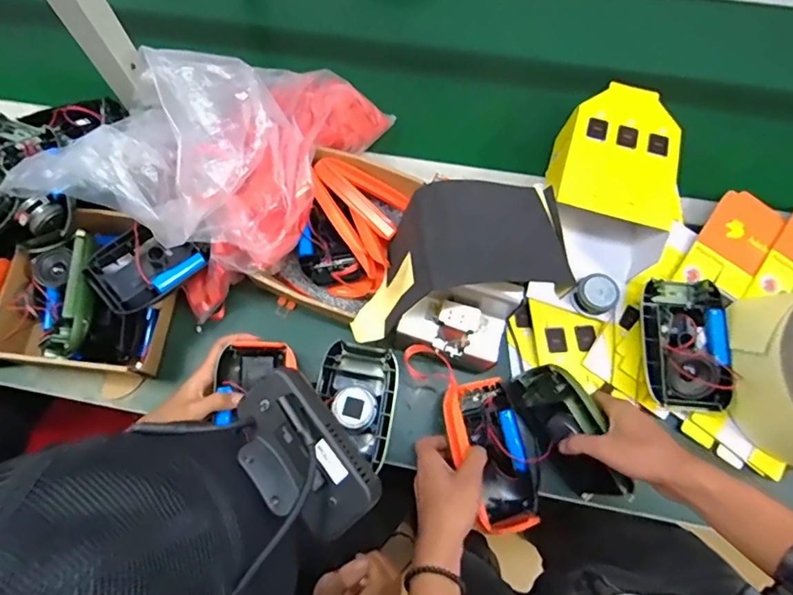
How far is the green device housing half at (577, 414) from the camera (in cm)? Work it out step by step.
Edge pixels: (533, 368), (612, 495)
Real span: about 17.3 cm
Span in the image = sqrt((612 - 533)^2 + (495 - 368)^2) = 150 px
Focal length: about 500 px
Depth = focal length * real span / span in the image = 500 * 17.3 / 150 = 57.7 cm
